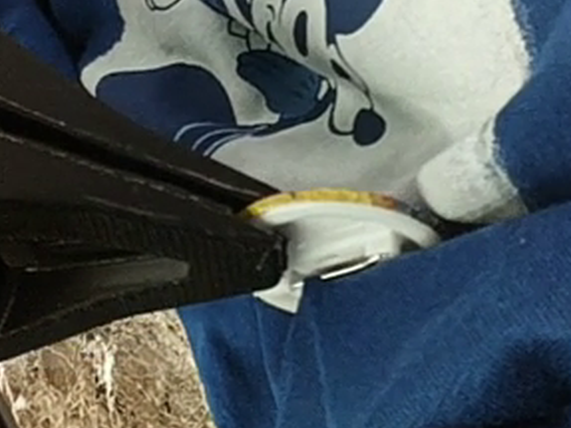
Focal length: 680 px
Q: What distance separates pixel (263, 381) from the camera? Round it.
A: 20cm.
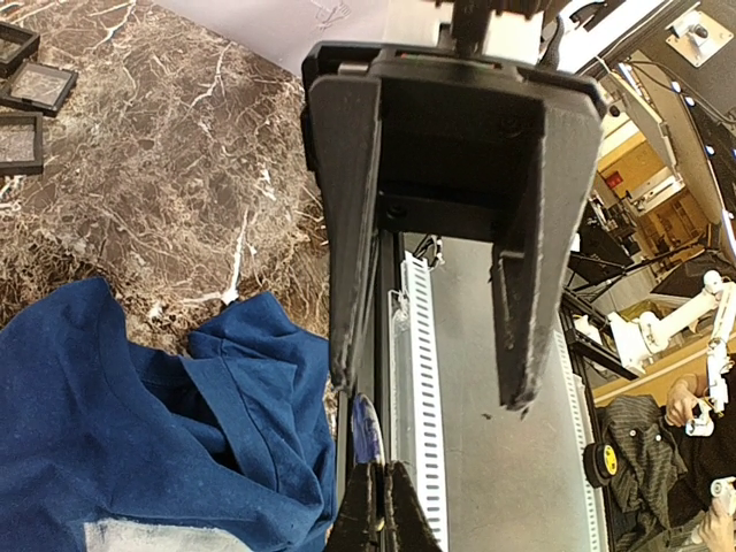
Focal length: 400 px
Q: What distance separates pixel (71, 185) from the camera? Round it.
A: 26cm.
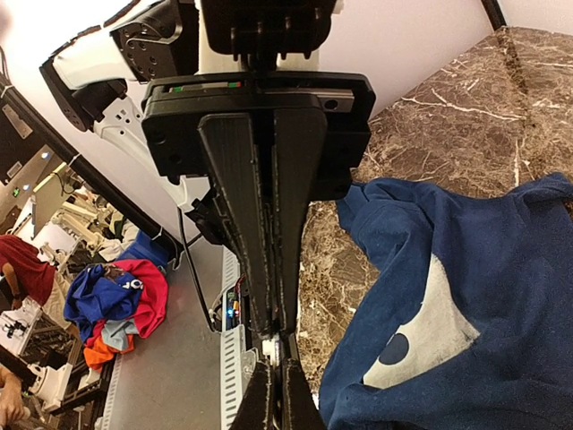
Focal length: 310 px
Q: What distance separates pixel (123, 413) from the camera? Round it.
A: 45cm.
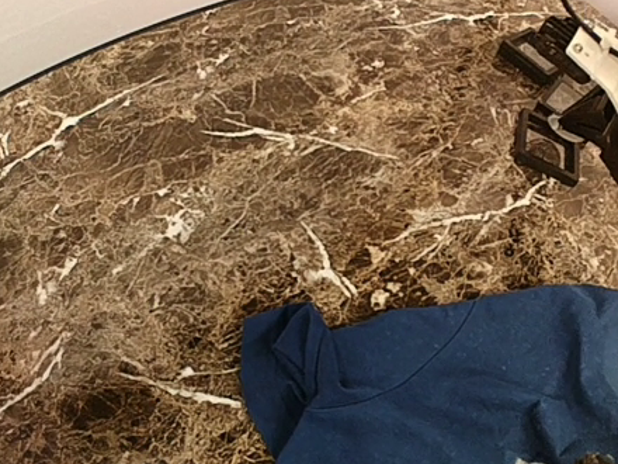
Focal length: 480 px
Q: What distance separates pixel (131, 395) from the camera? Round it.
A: 29cm.
